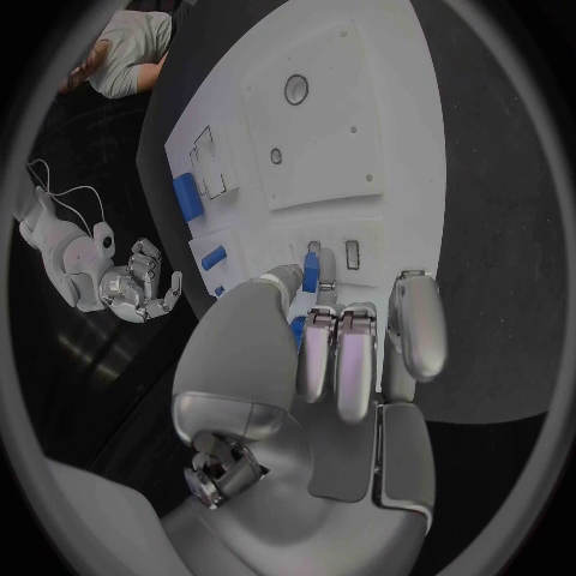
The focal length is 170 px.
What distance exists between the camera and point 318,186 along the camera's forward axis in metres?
0.129

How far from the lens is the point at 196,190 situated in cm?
21.7

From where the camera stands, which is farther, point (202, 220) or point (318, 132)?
point (202, 220)

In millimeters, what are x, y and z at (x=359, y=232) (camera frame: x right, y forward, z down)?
(58, 130, -39)

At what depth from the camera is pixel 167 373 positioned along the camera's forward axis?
27.19 inches

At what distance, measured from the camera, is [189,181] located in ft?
0.667

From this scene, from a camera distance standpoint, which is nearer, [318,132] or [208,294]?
[318,132]

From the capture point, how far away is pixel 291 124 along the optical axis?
114mm

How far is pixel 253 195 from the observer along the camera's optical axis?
0.581ft

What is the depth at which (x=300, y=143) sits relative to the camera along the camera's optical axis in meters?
0.119

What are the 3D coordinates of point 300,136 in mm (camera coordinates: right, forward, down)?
(8, 115, -103)

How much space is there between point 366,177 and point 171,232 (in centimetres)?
47.8

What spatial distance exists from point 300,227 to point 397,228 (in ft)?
0.296

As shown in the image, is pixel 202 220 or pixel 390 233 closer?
pixel 390 233

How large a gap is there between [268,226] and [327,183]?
0.282ft

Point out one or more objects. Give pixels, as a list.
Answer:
- small blue peg [311, 270]

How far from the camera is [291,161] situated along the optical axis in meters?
0.130

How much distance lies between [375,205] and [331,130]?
6.0 cm
